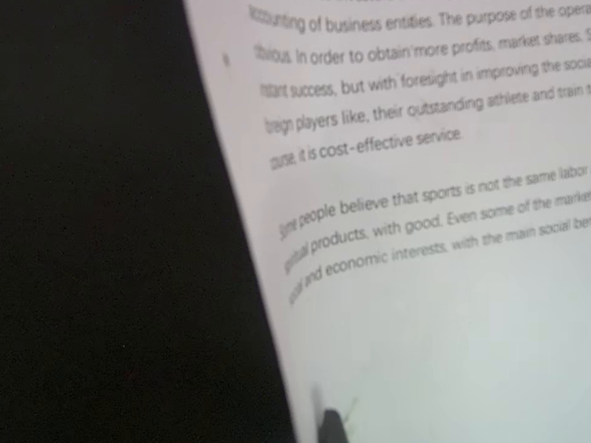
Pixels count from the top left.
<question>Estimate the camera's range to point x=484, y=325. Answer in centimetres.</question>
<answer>about 10.9 cm</answer>
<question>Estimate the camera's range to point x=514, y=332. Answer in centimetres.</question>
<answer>about 11.2 cm</answer>
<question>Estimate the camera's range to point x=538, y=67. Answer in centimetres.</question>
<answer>about 10.3 cm</answer>
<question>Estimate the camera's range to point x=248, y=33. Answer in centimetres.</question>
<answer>about 8.2 cm</answer>
